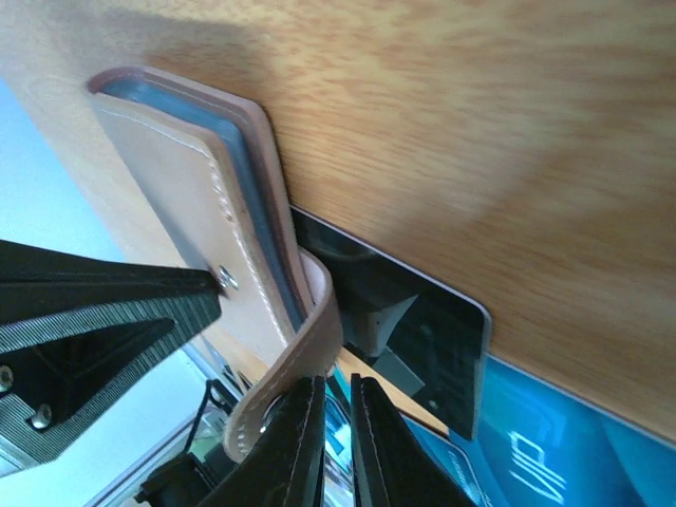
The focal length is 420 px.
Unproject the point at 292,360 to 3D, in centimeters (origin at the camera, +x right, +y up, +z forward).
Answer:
(-1.0, -2.5, 9.3)

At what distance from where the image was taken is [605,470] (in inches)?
2.91

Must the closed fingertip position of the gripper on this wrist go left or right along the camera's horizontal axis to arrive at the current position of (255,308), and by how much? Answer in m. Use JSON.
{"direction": "left", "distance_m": 0.025}

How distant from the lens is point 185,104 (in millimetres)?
103

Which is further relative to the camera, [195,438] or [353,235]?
[195,438]

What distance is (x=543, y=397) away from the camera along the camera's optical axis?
7.5cm

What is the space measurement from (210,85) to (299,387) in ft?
0.243

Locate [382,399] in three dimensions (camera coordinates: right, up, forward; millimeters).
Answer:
(9, -28, 79)

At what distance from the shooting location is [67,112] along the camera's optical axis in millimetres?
261

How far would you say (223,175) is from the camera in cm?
8.4

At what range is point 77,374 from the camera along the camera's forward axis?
0.146 meters

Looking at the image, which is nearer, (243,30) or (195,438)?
(243,30)

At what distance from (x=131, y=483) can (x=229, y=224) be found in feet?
2.955

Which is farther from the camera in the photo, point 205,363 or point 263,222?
point 205,363

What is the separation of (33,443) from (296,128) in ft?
0.429

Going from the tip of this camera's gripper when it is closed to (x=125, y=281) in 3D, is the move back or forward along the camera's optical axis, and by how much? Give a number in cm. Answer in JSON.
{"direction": "forward", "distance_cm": 3.6}

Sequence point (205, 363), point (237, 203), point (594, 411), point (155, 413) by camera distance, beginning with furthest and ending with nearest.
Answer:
point (155, 413) → point (205, 363) → point (237, 203) → point (594, 411)

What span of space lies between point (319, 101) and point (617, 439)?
7.6 centimetres

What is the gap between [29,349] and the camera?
5.12 inches

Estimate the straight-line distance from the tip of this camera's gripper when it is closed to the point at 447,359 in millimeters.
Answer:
26

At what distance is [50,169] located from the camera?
520 millimetres

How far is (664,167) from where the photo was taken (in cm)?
4.1

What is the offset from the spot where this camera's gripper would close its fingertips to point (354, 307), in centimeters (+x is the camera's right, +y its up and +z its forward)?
(0.5, 1.8, 1.8)

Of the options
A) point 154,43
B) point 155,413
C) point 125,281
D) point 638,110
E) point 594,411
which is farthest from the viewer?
point 155,413

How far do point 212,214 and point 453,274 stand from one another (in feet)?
0.198

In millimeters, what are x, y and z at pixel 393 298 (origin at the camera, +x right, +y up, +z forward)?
(13, -11, 95)
